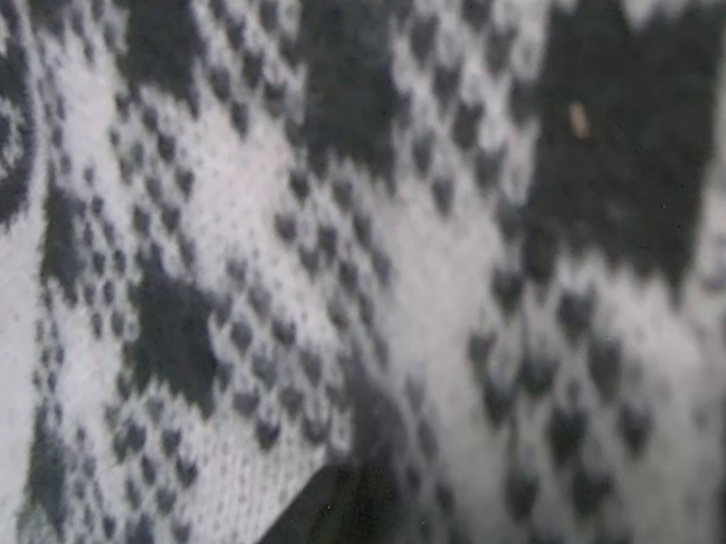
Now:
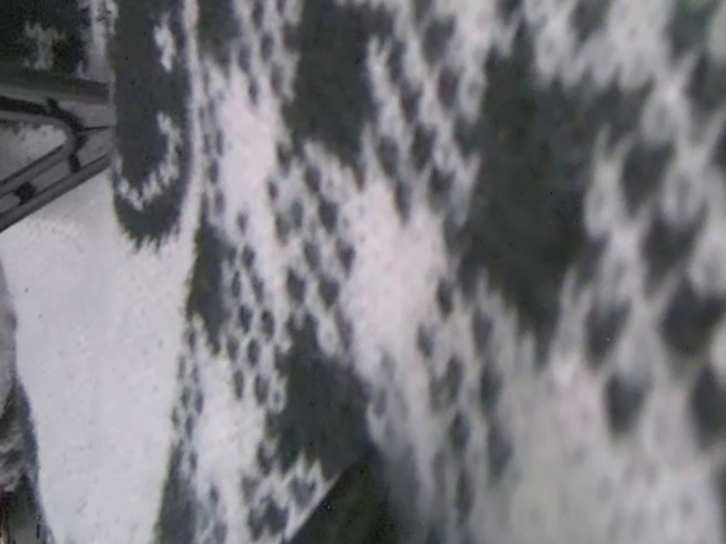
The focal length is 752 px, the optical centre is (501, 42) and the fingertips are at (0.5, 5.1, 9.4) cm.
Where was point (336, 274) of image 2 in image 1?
[177, 200]
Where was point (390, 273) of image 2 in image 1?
[233, 185]
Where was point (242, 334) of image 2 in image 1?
[97, 278]
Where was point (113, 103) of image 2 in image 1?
out of view
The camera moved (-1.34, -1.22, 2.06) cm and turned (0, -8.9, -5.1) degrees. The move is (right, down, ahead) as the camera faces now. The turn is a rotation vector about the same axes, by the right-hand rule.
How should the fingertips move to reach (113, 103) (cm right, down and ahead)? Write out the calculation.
Same point in image 1: out of view, so can't triangulate
Depth ~ 15.9 cm
Right of the camera = (x - centre x) * depth / focal length = (113 - 501) * 15.9 / 752 = -8.2 cm
Down from the camera = (y - centre y) * depth / focal length = (103 - 42) * 15.9 / 752 = 1.3 cm
From the fingertips = (right, down, depth) - fingertips = (-8.2, 1.3, 15.9) - (0.5, 5.1, 9.4) = (-8.7, -3.8, 6.5) cm
Would closing now pinch that exact spot? no
